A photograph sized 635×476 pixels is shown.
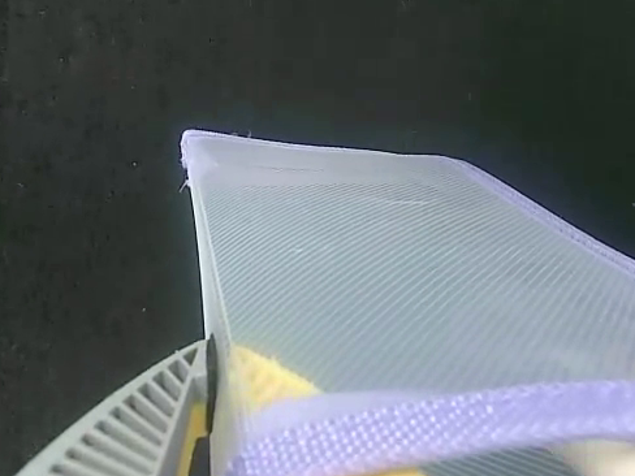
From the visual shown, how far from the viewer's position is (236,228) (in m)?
0.23

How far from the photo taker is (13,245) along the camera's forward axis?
0.25m

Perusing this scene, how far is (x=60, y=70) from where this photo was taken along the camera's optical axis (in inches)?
10.06

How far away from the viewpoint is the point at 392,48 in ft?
0.91

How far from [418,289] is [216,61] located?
5.44 inches

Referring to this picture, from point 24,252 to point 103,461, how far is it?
0.624 ft

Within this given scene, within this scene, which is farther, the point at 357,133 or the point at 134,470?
the point at 357,133

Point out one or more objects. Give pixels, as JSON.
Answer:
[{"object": "clear pouch", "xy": [398, 281]}]

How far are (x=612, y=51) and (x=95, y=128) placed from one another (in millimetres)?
245

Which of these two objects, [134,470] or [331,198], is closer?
[134,470]

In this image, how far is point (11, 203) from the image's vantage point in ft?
0.82

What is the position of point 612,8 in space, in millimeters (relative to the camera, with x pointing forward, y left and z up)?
(297, -140, 109)

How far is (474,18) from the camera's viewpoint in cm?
28.4

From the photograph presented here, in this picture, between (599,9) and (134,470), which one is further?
(599,9)

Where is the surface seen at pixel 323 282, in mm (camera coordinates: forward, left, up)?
(204, -2, -15)

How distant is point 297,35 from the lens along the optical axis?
0.891ft

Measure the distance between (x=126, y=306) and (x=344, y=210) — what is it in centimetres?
10.5

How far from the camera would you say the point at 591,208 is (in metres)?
0.30
